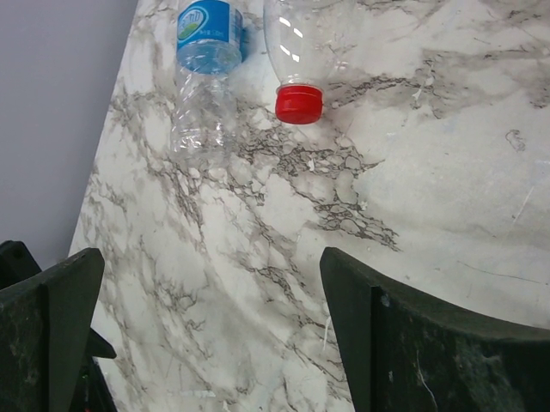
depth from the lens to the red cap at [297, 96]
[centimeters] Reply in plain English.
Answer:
Its depth is about 24.6 centimeters.
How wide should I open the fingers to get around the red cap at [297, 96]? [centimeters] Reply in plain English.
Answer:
My estimate is 3.1 centimeters.
